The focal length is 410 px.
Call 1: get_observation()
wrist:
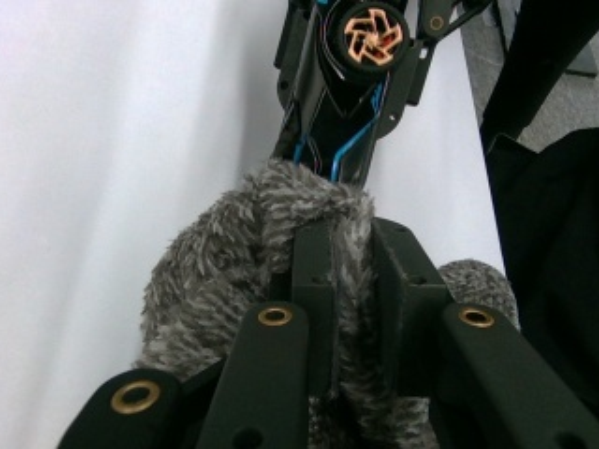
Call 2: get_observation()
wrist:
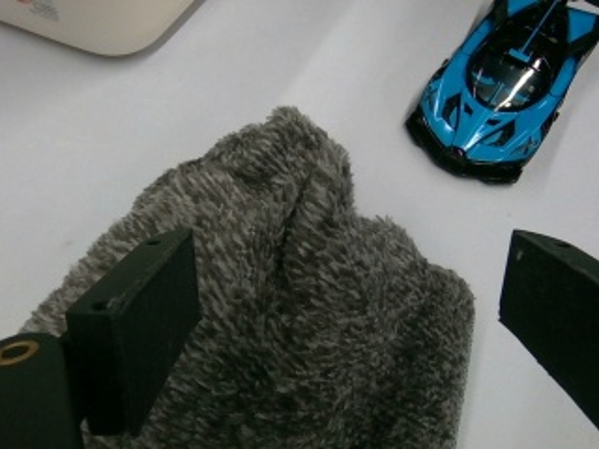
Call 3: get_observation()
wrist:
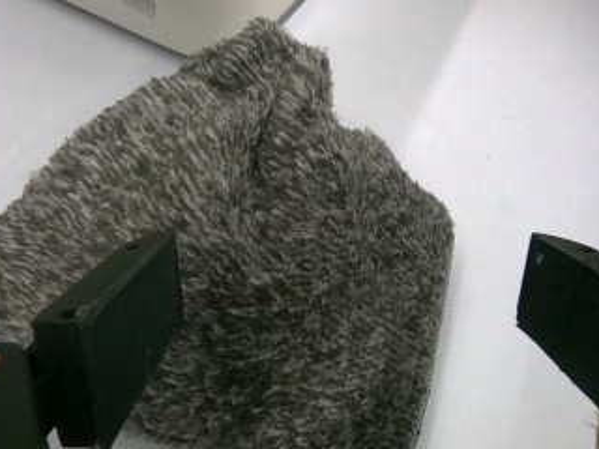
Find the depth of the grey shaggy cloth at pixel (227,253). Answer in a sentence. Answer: I'd estimate 10.8 centimeters.
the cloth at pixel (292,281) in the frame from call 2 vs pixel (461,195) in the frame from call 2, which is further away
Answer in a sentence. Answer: Pixel (461,195) in the frame from call 2 is deeper.
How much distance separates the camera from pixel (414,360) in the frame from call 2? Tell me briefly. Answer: Somewhere near 12.9 centimeters.
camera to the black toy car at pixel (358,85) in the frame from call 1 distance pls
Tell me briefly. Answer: 13.8 centimeters or so.
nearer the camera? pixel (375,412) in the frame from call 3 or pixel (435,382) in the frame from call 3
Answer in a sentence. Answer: The nearer one is pixel (375,412) in the frame from call 3.
